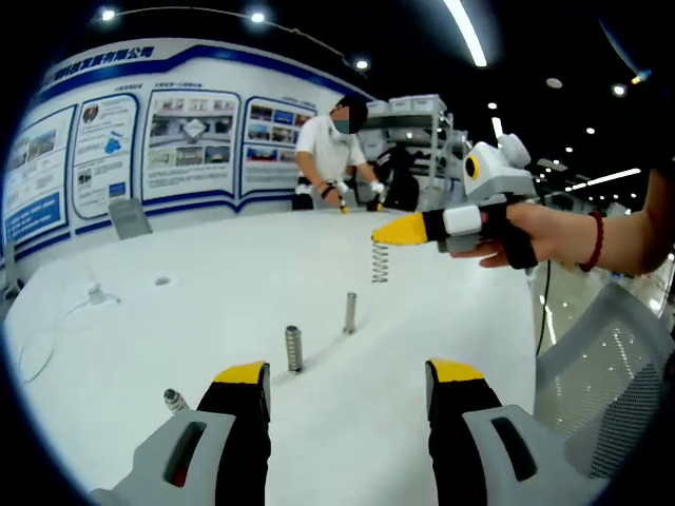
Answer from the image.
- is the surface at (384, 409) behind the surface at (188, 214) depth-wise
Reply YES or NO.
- NO.
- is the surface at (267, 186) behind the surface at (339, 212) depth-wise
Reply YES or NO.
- YES.
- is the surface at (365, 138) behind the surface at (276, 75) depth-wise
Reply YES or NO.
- YES.
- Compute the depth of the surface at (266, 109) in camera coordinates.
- 1.91 m.
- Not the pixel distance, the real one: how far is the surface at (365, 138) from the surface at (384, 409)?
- 3.01 m.
